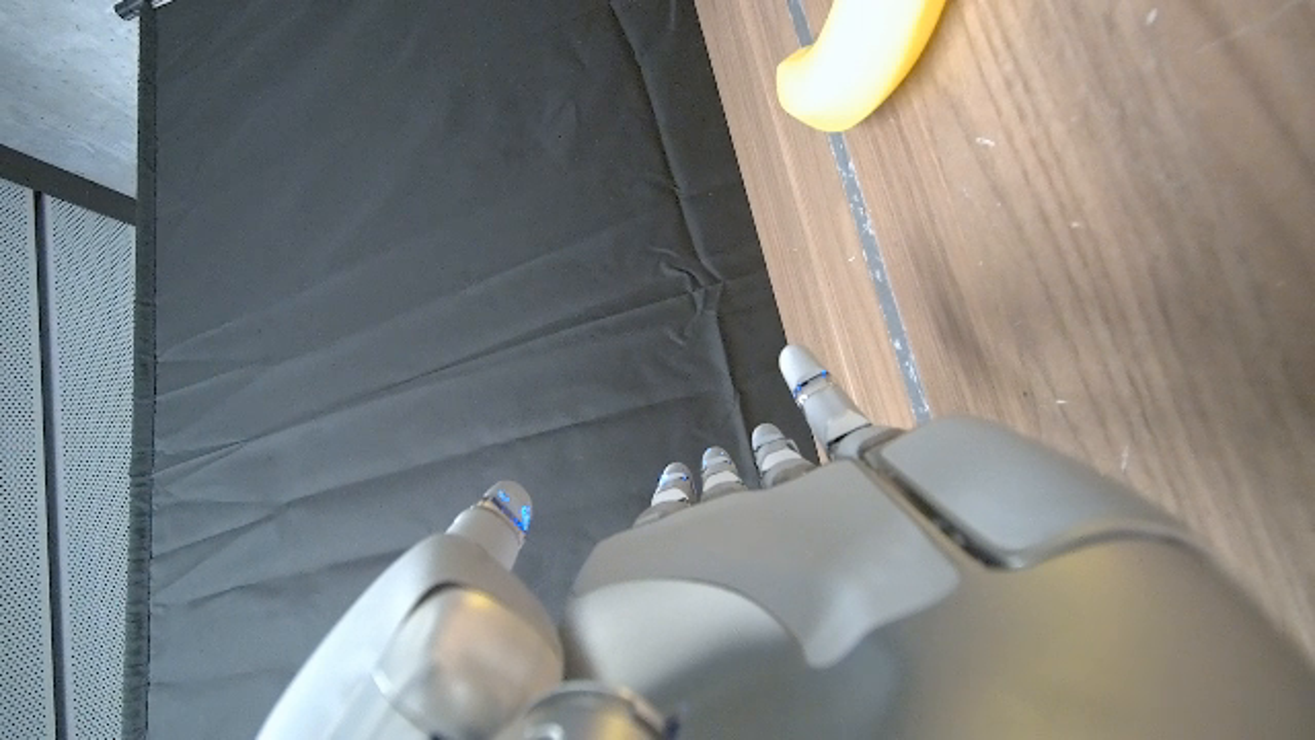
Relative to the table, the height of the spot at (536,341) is 28 cm.
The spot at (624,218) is 14 cm above the table.
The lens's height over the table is 11 cm.
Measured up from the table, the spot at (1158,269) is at 0 cm.
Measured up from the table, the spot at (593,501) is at 25 cm.
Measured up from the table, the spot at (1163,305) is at 0 cm.
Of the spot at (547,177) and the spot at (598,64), the spot at (598,64) is lower.
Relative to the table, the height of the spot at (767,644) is 11 cm.
